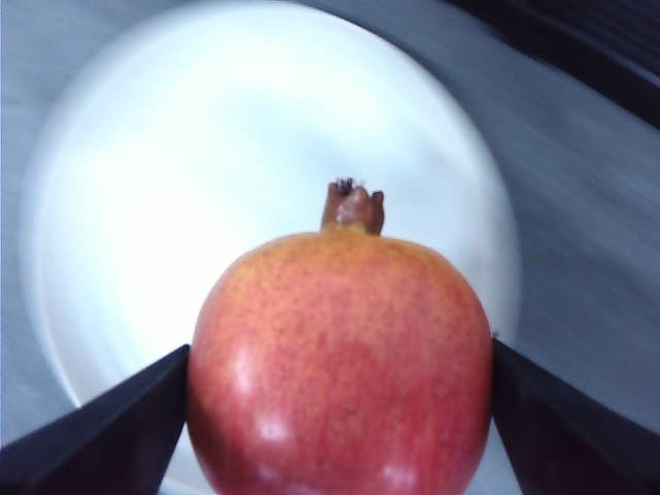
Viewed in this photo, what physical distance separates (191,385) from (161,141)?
153mm

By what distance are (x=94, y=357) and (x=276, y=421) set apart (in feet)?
0.54

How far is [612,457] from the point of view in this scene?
0.07 m

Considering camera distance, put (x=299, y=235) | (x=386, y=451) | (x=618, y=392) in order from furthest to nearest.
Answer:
(x=618, y=392) → (x=299, y=235) → (x=386, y=451)

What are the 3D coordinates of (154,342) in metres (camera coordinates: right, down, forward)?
(-0.087, 0.045, 0.220)

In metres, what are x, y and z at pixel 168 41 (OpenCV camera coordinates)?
(-0.073, -0.087, 0.200)

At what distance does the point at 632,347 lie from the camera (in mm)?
185

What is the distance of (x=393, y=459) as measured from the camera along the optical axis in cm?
8.8

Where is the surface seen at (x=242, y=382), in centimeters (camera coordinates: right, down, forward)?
(-1.9, 2.7, 9.2)

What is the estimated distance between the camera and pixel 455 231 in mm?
198

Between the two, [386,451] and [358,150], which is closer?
[386,451]

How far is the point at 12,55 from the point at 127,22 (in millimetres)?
67

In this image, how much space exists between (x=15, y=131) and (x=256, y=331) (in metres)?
0.22

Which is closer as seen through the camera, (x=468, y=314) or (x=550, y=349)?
(x=468, y=314)

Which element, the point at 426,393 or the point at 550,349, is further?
the point at 550,349

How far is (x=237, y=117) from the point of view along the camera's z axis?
21.7 centimetres

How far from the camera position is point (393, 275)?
99mm

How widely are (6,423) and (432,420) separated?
24.3 centimetres

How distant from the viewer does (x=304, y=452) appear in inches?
3.40

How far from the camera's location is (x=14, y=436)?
0.23 metres

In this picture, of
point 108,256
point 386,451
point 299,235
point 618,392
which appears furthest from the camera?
point 108,256

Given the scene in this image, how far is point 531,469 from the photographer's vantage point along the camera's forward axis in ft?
0.32

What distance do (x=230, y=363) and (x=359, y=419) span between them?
2.8cm
